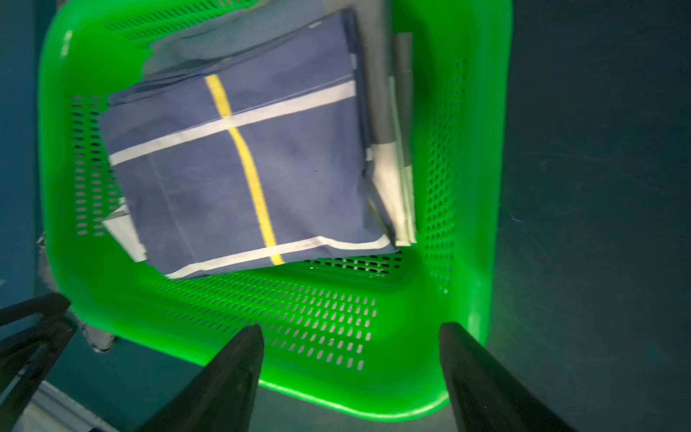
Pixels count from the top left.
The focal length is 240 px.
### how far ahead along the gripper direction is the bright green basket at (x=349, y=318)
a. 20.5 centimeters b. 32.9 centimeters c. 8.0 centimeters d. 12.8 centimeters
c

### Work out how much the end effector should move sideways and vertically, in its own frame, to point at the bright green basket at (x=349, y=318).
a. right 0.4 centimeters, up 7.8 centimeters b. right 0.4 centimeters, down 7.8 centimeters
b

